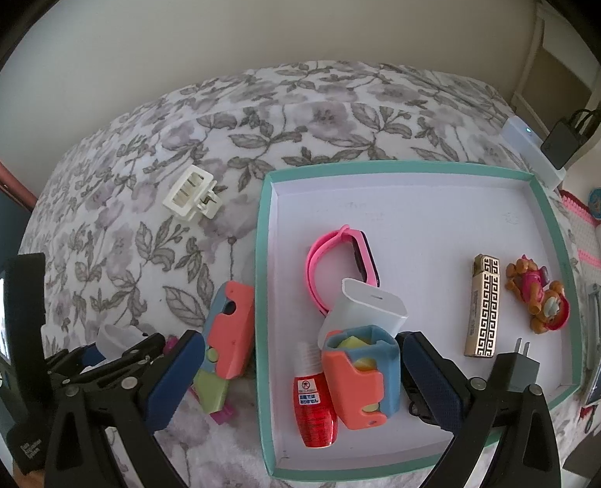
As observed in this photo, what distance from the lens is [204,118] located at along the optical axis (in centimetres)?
28.0

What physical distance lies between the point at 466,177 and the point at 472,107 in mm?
196

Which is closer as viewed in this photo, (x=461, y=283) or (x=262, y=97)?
(x=461, y=283)

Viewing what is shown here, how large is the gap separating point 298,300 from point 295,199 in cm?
9.0

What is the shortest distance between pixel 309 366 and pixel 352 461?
3.44 inches

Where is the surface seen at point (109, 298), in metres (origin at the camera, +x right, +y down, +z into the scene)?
(-0.221, 0.058, 0.205)

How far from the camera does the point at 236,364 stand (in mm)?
144

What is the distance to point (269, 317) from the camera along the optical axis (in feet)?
0.538

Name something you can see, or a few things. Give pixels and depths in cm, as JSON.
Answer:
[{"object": "pink watch", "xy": [344, 260], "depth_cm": 18.2}, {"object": "teal-rimmed tray", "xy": [414, 169], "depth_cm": 18.7}]

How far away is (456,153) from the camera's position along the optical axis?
0.713 ft

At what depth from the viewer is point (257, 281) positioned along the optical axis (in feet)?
0.515

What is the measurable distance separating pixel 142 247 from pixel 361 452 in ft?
0.939

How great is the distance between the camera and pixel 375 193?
203 mm

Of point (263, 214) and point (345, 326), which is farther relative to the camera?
point (263, 214)

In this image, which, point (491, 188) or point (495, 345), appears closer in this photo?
point (495, 345)

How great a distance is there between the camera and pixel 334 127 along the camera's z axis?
25.1 cm

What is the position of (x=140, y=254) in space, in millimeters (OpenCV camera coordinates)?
(-176, 8, 221)

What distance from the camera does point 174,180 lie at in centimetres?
25.9
